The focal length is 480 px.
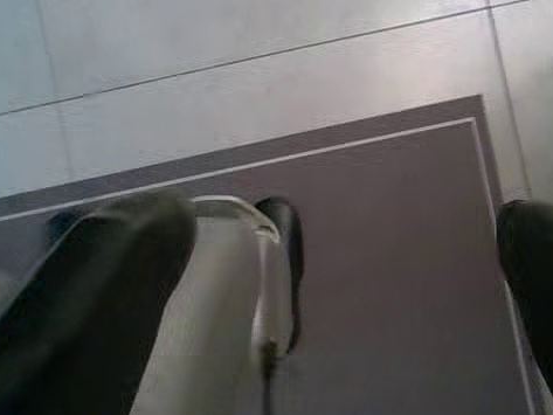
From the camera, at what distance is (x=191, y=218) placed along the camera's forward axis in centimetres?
10.2

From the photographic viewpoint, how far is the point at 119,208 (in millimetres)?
82

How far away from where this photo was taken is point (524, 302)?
3.47 inches

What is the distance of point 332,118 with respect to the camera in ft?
2.003

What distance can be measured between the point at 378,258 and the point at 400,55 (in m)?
0.266

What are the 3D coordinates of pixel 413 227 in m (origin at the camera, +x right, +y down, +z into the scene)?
(0.177, 0.025, 0.603)

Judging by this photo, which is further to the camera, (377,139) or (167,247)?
(377,139)

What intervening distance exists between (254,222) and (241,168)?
0.337 meters

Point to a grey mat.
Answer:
[401,282]

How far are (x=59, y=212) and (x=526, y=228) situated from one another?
0.652 metres

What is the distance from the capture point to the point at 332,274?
2.018ft

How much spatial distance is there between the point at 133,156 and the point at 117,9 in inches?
7.47

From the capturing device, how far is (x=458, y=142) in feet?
1.946

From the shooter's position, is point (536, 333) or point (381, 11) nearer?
point (536, 333)

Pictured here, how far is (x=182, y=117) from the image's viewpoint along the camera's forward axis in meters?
0.622

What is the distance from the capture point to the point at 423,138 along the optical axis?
1.959ft

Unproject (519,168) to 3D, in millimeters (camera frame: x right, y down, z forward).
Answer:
(314, -50, 589)
